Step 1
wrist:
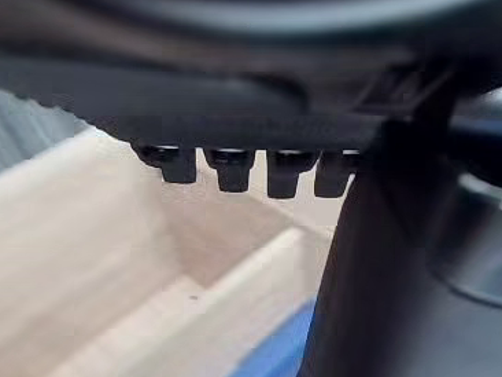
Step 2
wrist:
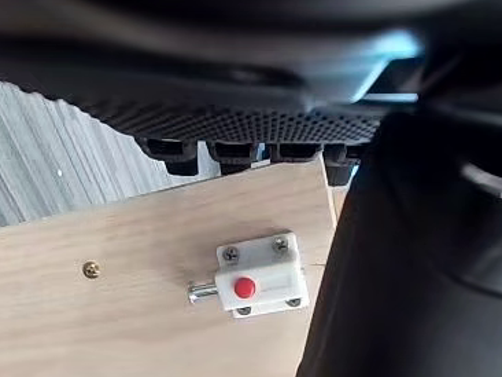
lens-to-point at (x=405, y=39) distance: 5 centimeters
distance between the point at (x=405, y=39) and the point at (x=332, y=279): 3 centimeters
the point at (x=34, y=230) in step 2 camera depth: 20 centimeters
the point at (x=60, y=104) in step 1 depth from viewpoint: 7 centimeters
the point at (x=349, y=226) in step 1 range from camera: 6 centimeters
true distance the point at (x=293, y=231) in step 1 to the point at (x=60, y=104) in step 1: 39 centimeters
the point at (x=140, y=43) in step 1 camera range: 5 centimeters
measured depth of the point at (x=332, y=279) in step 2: 6 centimeters
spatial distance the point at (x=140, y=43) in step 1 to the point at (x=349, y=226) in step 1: 4 centimeters
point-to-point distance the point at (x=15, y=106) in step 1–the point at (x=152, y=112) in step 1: 67 centimeters
